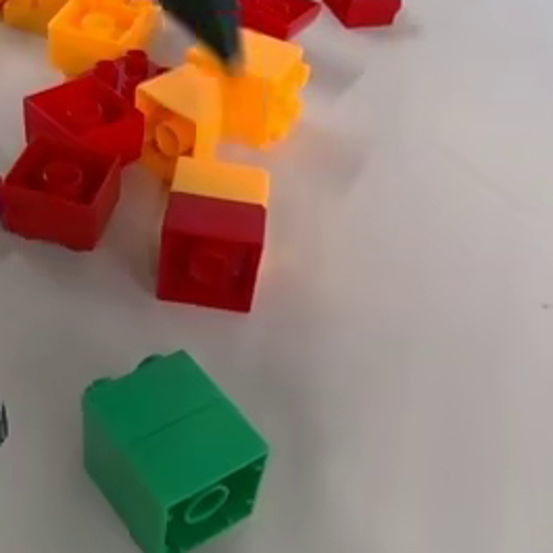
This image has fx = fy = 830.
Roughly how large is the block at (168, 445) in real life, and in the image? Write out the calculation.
Physical span ≈ 4.7 cm
Edge pixels: (119, 376), (226, 528)
Span in the image = √((226 − 119)² + (528 − 376)²) = 186 px
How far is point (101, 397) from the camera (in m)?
0.194
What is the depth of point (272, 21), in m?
0.353
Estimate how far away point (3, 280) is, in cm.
25.9
